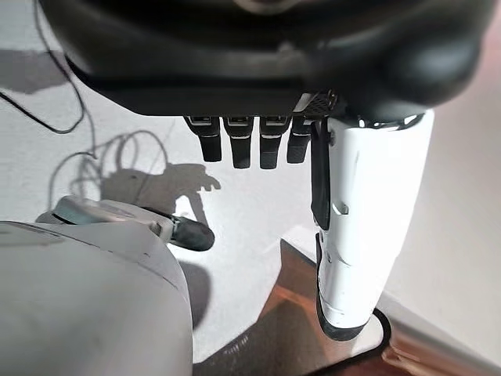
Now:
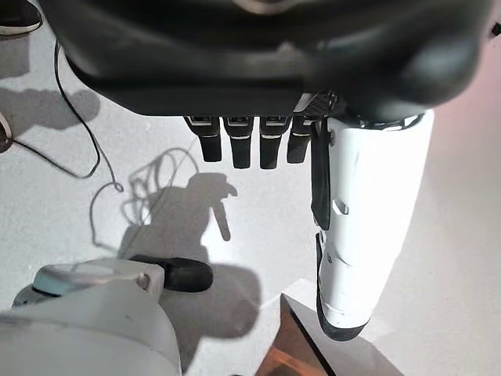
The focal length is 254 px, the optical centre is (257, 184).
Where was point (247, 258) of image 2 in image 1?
[248, 209]
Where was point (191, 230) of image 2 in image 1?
[193, 185]
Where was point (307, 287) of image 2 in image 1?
[302, 233]
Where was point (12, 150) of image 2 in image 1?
out of view
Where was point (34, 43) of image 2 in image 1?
out of view
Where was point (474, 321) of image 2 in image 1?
[444, 253]
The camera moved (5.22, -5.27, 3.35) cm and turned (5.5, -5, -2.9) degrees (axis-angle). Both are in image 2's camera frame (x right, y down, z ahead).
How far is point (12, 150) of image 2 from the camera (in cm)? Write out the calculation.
Same point in image 1: out of view, so can't triangulate
Estimated depth: about 55.0 cm
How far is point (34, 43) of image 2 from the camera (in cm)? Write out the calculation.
Same point in image 1: out of view, so can't triangulate
Estimated depth: about 59.8 cm
